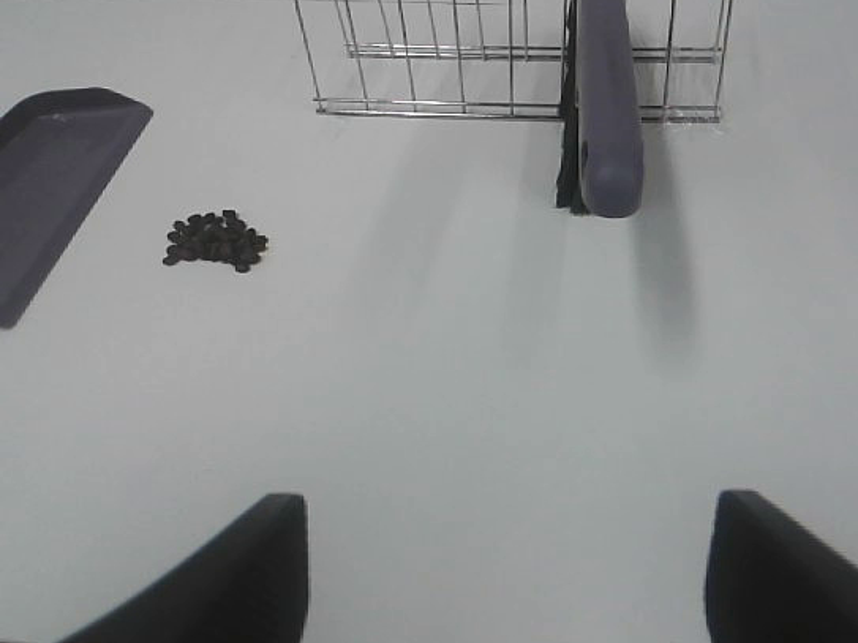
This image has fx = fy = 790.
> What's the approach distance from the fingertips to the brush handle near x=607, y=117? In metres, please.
Looking down the gripper's axis, the fingertips are behind the brush handle near x=607, y=117 by 0.254 metres.
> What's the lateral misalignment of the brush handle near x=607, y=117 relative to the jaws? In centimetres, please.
For the fingers to line up with the brush handle near x=607, y=117, the hand should shift 4.9 centimetres right.
